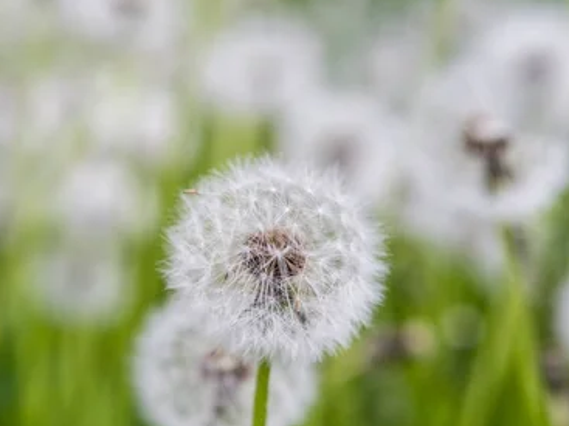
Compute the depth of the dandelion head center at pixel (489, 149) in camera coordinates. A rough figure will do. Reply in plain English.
The range from the camera to the dandelion head center at pixel (489, 149) is 40 centimeters.

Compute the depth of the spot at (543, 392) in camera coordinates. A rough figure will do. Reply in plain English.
The range from the camera to the spot at (543, 392) is 42 centimeters.

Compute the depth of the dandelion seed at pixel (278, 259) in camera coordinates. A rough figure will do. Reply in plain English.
The range from the camera to the dandelion seed at pixel (278, 259) is 33 centimeters.

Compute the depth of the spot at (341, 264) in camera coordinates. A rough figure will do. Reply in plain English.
The range from the camera to the spot at (341, 264) is 33 centimeters.

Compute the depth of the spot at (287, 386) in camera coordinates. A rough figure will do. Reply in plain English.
The range from the camera to the spot at (287, 386) is 39 centimeters.

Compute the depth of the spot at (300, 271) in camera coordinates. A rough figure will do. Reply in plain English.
The range from the camera to the spot at (300, 271) is 33 centimeters.

